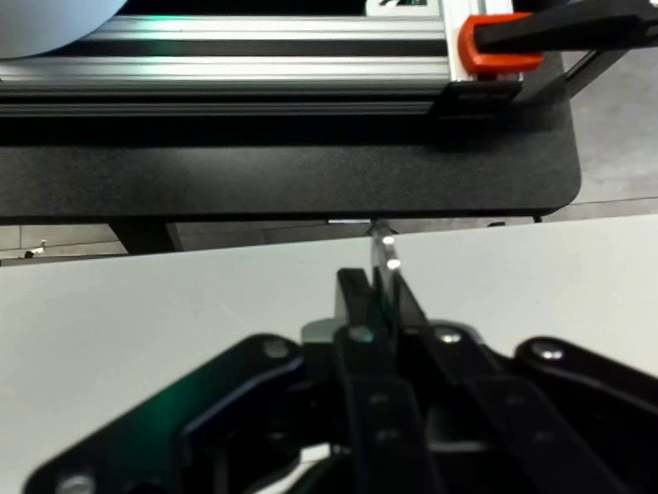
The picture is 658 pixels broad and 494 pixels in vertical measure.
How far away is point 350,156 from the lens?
32.9 cm

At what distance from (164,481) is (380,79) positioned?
9.89 inches

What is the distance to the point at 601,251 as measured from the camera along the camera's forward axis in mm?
294

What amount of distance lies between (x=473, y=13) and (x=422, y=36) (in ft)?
0.101

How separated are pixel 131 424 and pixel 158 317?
0.538ft

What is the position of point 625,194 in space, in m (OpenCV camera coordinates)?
(0.598, -0.107, 1.319)

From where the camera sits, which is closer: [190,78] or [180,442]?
[180,442]

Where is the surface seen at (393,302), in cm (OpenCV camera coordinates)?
(1.5, 1.3, 14.8)

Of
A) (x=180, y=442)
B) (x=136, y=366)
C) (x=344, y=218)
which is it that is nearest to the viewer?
(x=180, y=442)

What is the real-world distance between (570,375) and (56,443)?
202 mm

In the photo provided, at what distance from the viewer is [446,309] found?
10.85 inches

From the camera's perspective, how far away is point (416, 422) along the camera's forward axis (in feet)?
0.313

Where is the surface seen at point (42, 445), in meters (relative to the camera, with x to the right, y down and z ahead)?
(-0.116, 0.081, 0.235)

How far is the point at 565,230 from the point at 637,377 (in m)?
0.183

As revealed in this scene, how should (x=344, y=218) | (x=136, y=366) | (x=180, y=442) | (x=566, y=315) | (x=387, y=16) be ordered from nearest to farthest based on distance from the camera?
(x=180, y=442) < (x=136, y=366) < (x=566, y=315) < (x=387, y=16) < (x=344, y=218)

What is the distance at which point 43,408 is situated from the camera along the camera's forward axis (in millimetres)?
238

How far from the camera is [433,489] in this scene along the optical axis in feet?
0.258

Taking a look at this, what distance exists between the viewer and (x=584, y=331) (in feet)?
0.930

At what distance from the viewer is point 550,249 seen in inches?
11.41

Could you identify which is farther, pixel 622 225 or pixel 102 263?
pixel 622 225

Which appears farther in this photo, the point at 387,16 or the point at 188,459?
the point at 387,16

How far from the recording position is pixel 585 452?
0.092 meters
